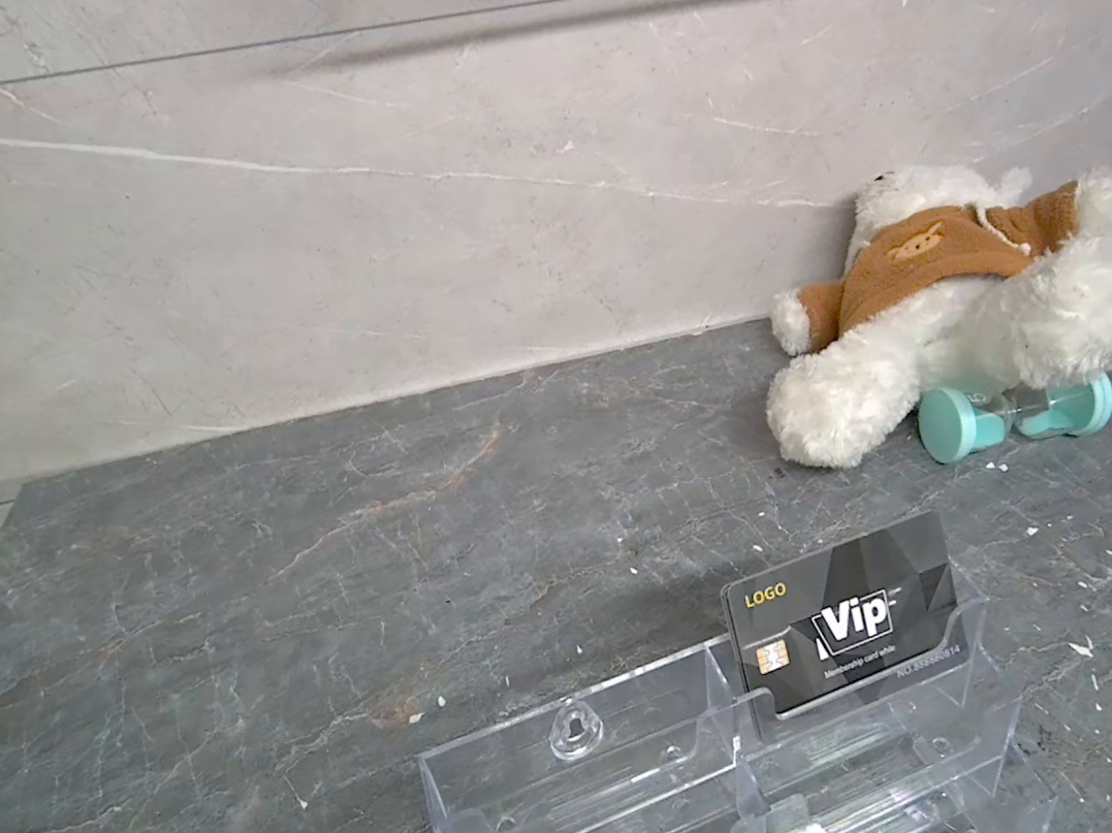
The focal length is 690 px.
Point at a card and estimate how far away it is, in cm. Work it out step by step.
Pixel: (842, 613)
Endpoints: (828, 547), (863, 679)
Apparent span = sqrt((863 - 828)**2 + (679 - 547)**2) = 137 px
Real span ~ 4.7 cm
Distance = focal length * real span / apparent span = 690 * 4.7 / 137 = 23.7 cm
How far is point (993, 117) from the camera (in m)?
0.561
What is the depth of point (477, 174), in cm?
48.6
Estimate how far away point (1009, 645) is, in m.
0.342
